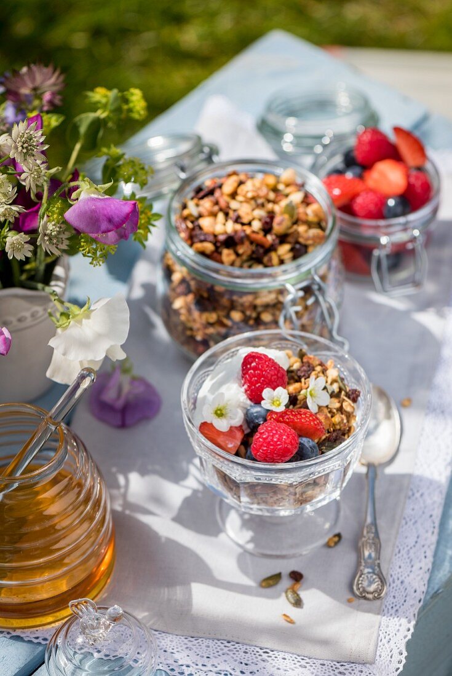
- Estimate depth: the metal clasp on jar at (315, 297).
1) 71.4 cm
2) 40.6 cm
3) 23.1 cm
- 1) 71.4 cm
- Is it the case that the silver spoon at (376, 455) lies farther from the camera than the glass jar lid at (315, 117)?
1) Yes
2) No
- 2) No
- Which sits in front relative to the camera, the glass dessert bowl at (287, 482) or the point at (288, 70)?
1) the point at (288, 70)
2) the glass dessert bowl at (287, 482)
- 2) the glass dessert bowl at (287, 482)
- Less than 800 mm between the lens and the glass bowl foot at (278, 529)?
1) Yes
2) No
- 1) Yes
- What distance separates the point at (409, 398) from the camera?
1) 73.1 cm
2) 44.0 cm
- 1) 73.1 cm
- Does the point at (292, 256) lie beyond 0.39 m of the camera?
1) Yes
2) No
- 1) Yes
